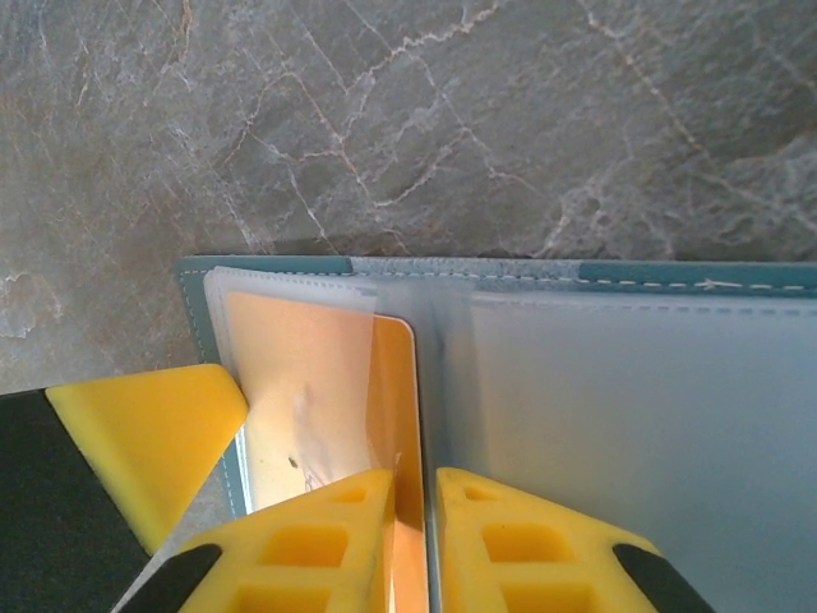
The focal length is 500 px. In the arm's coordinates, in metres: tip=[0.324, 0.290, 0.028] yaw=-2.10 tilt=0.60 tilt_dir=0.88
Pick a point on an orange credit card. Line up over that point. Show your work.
Orange credit card: at (400, 383)
Where the gripper would land: (418, 486)
Error right in the picture ~ -0.006 m
Error up in the picture ~ 0.020 m
Picture right, in the arm's axes = (cos(yaw), sin(yaw)) = (cos(-2.10), sin(-2.10)) = (-0.505, -0.863)
Picture up, in the arm's axes = (-sin(yaw), cos(yaw)) = (0.863, -0.505)
Move = error right * picture right + error up * picture up = -0.006 * (-0.505, -0.863) + 0.020 * (0.863, -0.505) = (0.020, -0.005) m
Target = tip + move = (0.324, 0.290) + (0.020, -0.005) = (0.344, 0.285) m
Length of the move = sqrt(0.020**2 + (-0.005)**2) = 0.021 m
Lined up already (within 0.02 m)? 0.021 >= 0.02, so no
